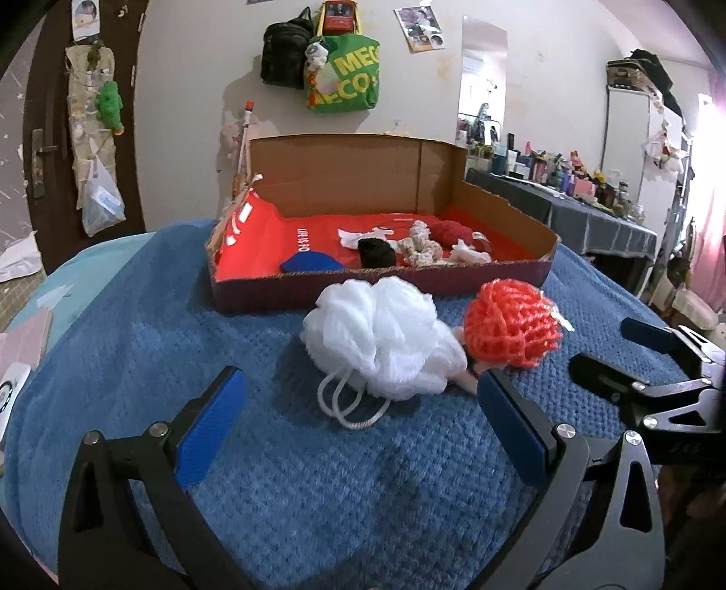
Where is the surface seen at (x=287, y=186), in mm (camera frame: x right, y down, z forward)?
(-116, -164, 416)

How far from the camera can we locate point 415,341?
13.7 centimetres

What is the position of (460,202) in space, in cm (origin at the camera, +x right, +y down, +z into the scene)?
(17.6, -15.2, 45.3)

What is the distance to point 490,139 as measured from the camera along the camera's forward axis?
127.7 centimetres

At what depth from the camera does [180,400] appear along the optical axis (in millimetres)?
143

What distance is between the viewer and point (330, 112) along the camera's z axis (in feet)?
3.555

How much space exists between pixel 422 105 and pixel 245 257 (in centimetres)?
132.0

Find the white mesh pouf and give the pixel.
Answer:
(379, 338)

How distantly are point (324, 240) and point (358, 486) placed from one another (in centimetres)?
30.0

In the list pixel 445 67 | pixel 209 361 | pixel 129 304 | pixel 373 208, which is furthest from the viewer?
pixel 445 67

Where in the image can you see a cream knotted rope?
(420, 245)

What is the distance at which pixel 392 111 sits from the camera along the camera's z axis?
3.803 ft

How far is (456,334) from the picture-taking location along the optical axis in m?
0.199

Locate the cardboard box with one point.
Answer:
[504,272]

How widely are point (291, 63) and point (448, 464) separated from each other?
4.243 feet

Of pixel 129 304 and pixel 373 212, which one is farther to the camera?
pixel 373 212

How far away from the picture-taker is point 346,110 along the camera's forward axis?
106.6 cm

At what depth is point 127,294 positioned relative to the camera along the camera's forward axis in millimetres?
233

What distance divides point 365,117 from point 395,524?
1416 millimetres

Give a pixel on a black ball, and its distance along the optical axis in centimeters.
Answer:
(375, 252), 27.9 centimeters

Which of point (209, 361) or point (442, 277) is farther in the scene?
point (442, 277)
